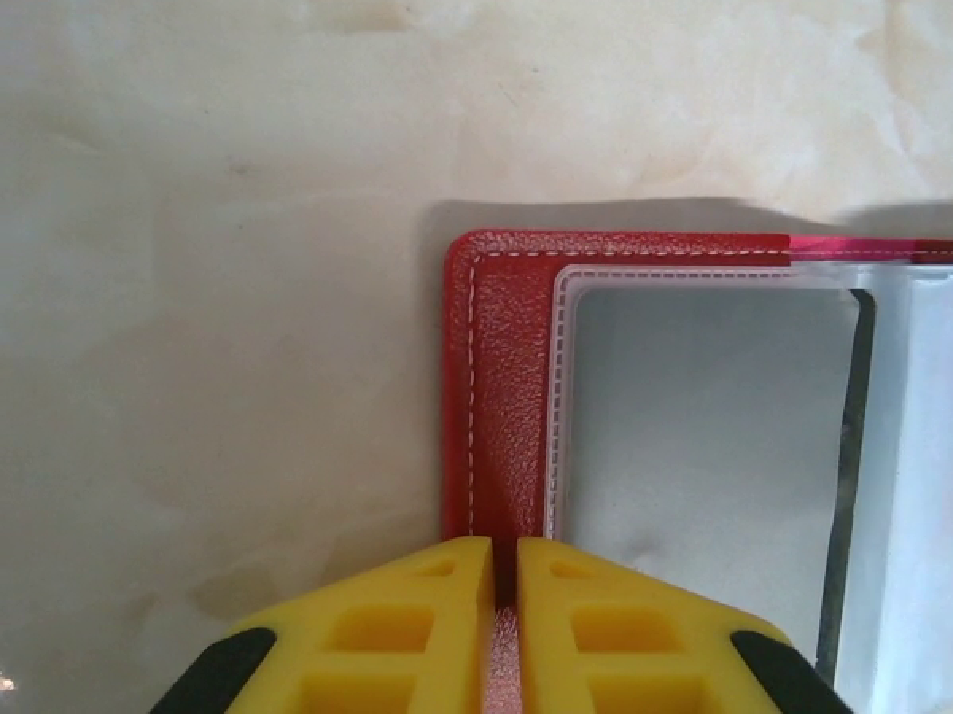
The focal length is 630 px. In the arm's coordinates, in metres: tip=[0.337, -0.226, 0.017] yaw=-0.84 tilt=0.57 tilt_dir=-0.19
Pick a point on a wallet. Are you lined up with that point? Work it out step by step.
Wallet: at (766, 420)
Going straight down, the gripper lands at: (504, 566)
Gap right in the image ≈ 0.050 m
Gap up in the image ≈ 0.018 m
Image right, in the arm's axes = (cos(yaw), sin(yaw)) = (cos(-0.84), sin(-0.84)) = (0.667, -0.745)
Image up, in the arm's axes = (-sin(yaw), cos(yaw)) = (0.745, 0.667)
Move = gap right · image right + gap up · image up = 0.050 · (0.667, -0.745) + 0.018 · (0.745, 0.667) = (0.047, -0.025) m
New position = tip + move = (0.337, -0.226) + (0.047, -0.025) = (0.384, -0.251) m
Distance to move = √(0.047² + (-0.025)²) = 0.053 m
Lined up (within 0.02 m)? 0.053 ≥ 0.02, so no
